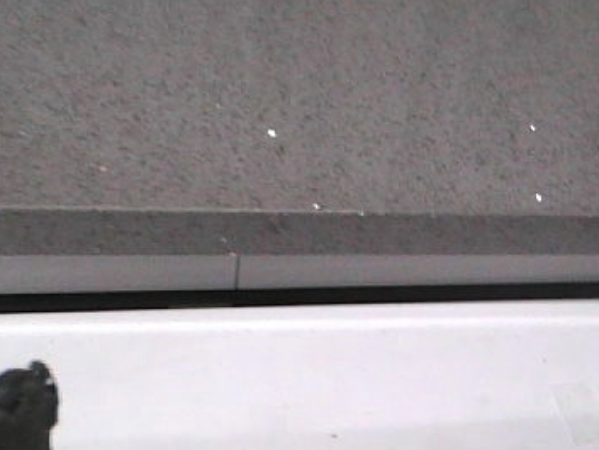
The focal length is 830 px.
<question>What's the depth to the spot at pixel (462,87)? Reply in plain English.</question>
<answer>The camera is 648 mm from the spot at pixel (462,87).</answer>
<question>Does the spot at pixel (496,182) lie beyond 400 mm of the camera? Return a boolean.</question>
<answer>True</answer>
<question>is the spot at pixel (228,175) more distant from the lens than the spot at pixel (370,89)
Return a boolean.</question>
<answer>False</answer>
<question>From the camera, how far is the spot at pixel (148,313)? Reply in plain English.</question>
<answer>The depth is 571 mm.</answer>
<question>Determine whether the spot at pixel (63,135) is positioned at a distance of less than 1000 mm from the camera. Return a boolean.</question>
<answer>True</answer>
